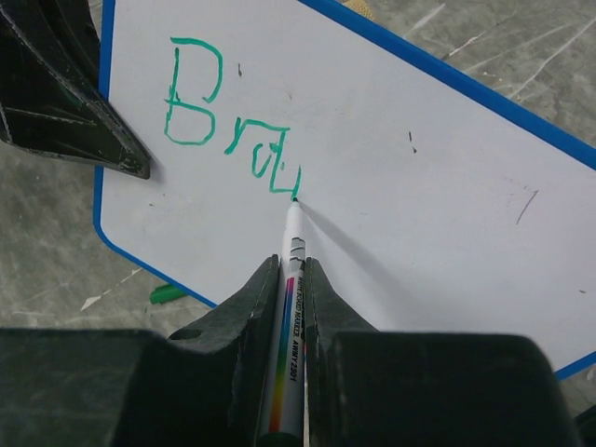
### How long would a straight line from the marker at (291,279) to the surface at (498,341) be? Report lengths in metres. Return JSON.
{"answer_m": 0.098}

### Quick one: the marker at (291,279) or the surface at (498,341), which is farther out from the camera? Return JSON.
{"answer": "marker at (291,279)"}

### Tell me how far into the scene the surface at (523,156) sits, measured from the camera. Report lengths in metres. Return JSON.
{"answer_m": 0.146}

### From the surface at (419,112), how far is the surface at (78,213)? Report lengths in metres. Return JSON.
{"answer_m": 0.350}

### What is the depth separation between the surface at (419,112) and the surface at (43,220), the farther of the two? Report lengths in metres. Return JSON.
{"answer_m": 0.223}

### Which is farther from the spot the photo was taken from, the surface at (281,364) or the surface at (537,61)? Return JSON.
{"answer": "surface at (537,61)"}

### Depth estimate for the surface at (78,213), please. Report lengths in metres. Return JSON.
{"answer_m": 0.364}

